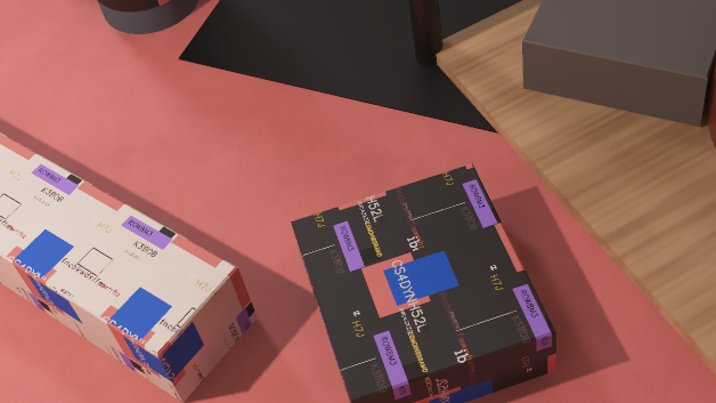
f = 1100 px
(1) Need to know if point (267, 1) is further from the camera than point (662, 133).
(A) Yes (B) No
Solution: A
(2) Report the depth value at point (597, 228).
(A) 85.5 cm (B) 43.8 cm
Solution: B
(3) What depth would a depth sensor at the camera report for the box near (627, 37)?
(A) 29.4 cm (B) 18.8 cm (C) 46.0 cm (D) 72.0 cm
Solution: C
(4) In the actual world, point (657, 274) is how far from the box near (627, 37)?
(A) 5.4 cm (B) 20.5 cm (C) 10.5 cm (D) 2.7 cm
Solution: C
